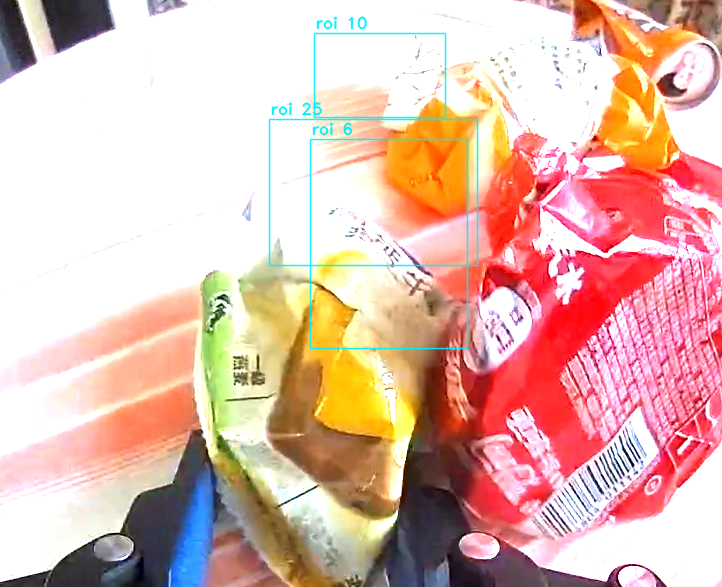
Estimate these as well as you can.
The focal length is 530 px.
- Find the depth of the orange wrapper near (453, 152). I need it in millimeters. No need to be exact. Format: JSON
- {"estimate_mm": 179}
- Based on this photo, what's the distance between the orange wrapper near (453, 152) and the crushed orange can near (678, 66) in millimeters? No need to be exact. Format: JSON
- {"estimate_mm": 189}
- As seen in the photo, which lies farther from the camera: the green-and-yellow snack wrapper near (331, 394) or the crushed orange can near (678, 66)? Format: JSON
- {"estimate": "crushed orange can"}
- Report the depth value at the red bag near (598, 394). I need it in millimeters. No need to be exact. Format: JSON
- {"estimate_mm": 94}
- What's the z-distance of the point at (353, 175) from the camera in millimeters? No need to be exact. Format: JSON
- {"estimate_mm": 222}
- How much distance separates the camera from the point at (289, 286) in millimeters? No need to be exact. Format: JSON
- {"estimate_mm": 113}
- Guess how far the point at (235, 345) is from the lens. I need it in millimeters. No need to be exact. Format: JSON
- {"estimate_mm": 109}
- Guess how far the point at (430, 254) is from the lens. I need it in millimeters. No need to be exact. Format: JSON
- {"estimate_mm": 194}
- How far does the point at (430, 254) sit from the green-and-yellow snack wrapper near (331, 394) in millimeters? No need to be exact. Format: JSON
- {"estimate_mm": 105}
